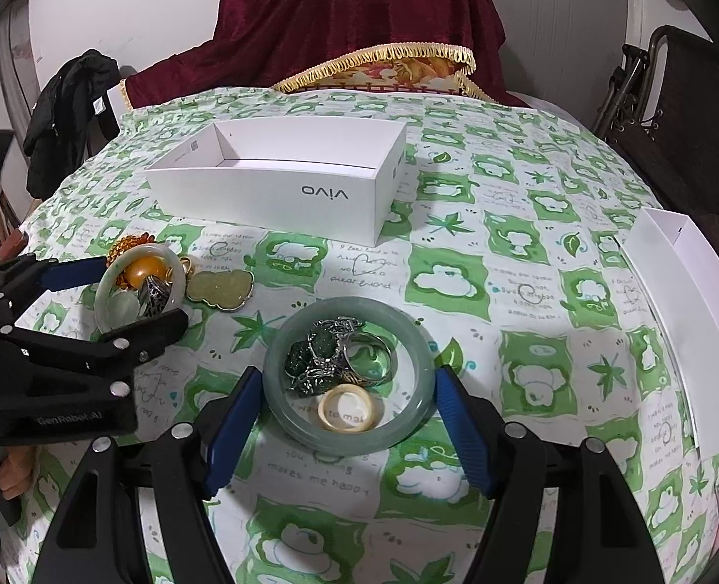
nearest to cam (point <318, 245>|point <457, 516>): point <457, 516>
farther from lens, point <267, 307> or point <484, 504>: point <267, 307>
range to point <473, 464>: 7.0 centimeters
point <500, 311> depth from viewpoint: 14.1 centimeters
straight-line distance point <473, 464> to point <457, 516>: 3.6 centimeters
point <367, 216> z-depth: 15.6 centimeters
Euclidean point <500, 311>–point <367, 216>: 8.6 centimeters
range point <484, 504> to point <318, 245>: 15.8 centimeters
